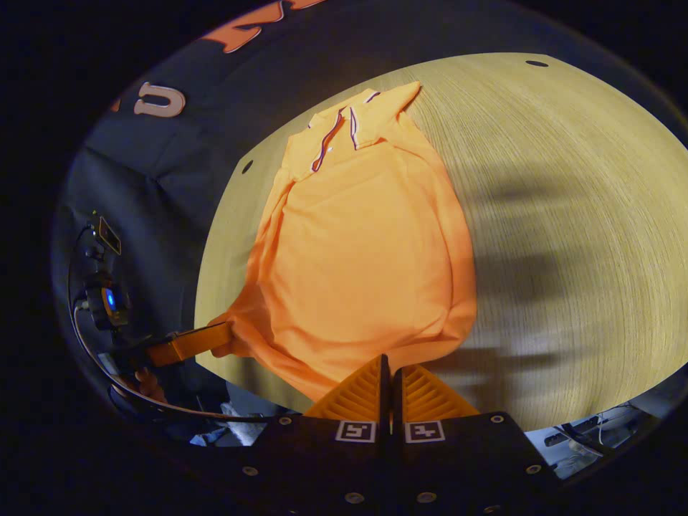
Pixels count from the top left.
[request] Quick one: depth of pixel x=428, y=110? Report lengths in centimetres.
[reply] roughly 24.2 cm
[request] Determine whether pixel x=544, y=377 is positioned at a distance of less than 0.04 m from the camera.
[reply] nope
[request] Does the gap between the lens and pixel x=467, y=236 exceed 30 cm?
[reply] nope
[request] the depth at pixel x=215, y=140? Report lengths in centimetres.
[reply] roughly 56.6 cm
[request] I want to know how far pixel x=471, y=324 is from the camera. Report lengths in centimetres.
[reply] roughly 13.8 cm
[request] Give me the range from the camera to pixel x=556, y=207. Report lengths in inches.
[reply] roughly 4.7 in
